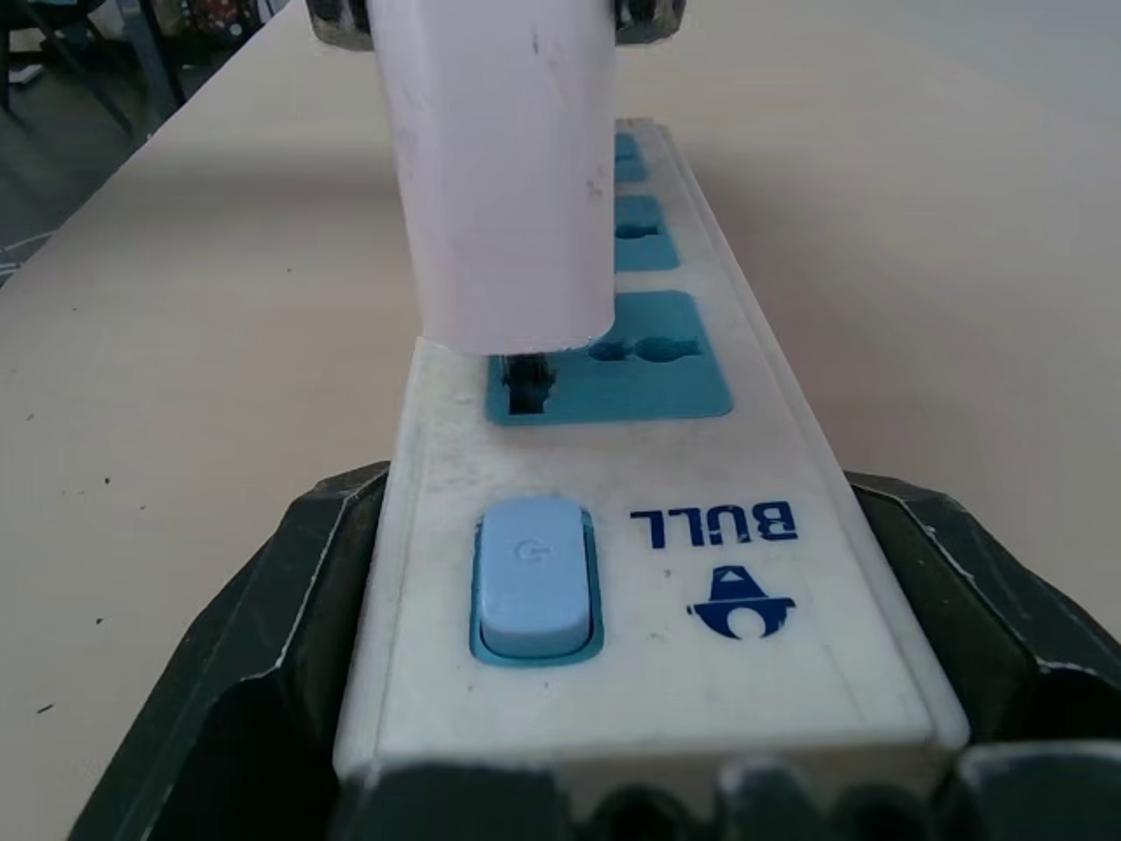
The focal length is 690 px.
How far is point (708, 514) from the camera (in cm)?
7.5
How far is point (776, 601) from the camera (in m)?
0.07
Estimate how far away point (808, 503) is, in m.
0.07
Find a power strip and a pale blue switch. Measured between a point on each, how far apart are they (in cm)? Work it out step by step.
Power strip: pixel (726, 512), depth ~ 7.5 cm
Pale blue switch: pixel (535, 594), depth ~ 6.6 cm
Difference across the image ~ 2.2 cm
Depth difference = 7.5 - 6.6 = 0.9 cm
Distance = sqrt(difference across the image**2 + depth difference**2) = sqrt(2.2**2 + 0.9**2) = 2.4 cm
